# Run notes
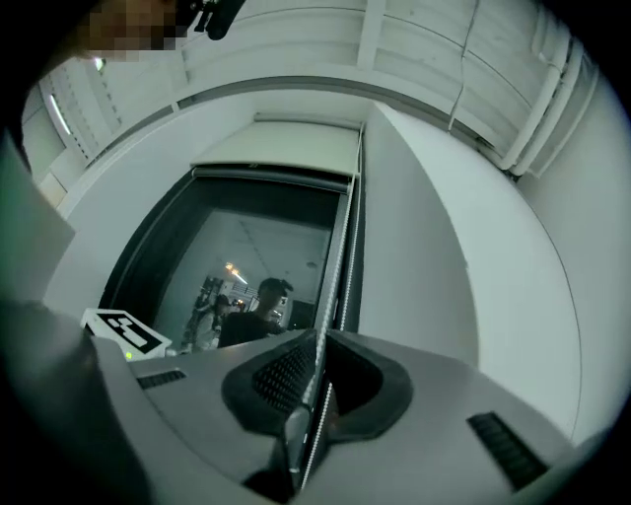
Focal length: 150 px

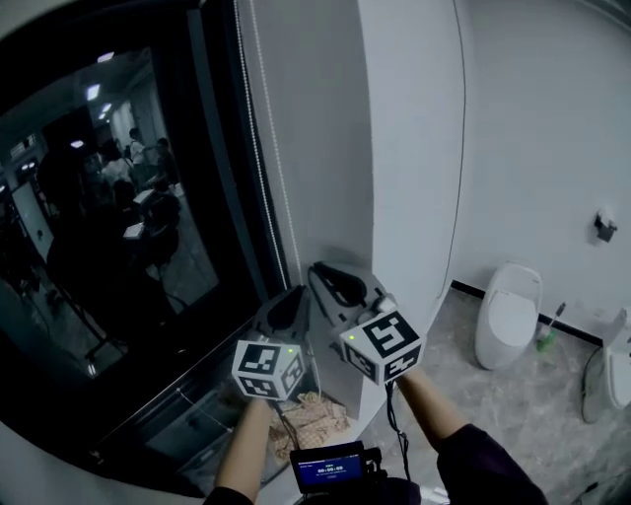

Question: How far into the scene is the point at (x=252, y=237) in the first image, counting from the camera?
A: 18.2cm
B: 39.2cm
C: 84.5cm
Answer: B

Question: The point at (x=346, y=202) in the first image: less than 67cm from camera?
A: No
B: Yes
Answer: B

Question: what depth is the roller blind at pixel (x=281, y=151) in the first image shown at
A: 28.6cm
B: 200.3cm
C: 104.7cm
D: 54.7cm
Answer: D

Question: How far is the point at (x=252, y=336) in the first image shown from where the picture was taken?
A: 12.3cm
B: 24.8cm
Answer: B

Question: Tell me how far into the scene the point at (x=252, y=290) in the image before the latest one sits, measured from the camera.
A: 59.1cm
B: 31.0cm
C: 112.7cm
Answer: B

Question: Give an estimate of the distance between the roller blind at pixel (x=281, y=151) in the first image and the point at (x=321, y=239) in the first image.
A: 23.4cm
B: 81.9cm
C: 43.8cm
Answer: C

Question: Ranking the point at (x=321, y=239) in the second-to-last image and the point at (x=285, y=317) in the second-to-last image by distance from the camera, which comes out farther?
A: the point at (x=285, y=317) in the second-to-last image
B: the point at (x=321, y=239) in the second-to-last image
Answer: B

